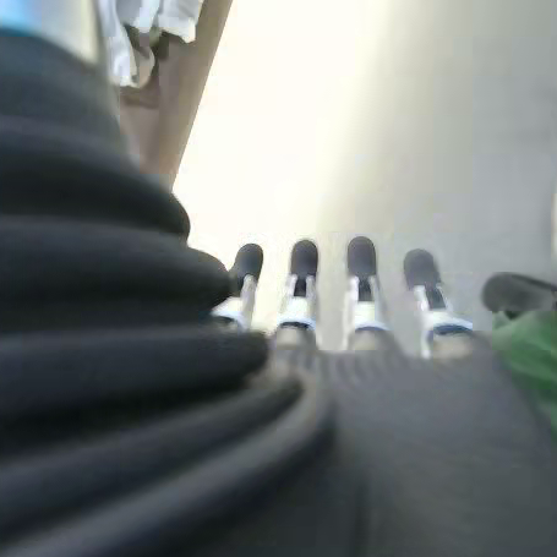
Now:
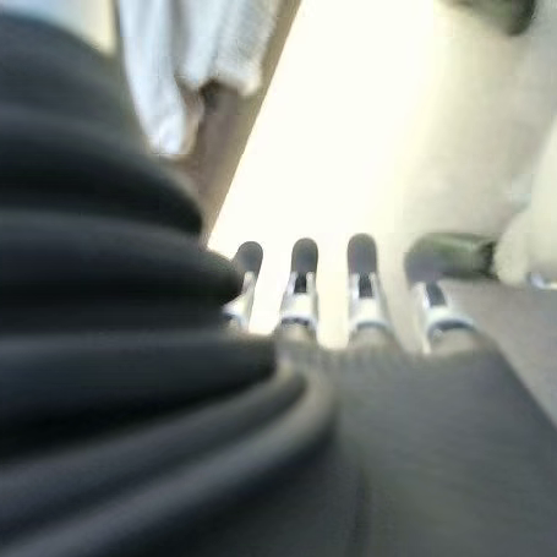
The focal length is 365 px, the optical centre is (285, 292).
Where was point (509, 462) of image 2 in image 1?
on the gripper
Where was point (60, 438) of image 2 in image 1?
on the gripper
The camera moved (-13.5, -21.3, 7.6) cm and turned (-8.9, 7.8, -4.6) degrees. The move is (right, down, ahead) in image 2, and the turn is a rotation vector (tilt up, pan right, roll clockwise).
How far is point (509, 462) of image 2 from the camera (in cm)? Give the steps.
Same point in image 1: it moves with the camera, so can't triangulate
Depth by eye ≈ 5.9 cm
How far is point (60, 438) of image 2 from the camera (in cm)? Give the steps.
Same point in image 1: it moves with the camera, so can't triangulate
Depth by eye ≈ 4.7 cm
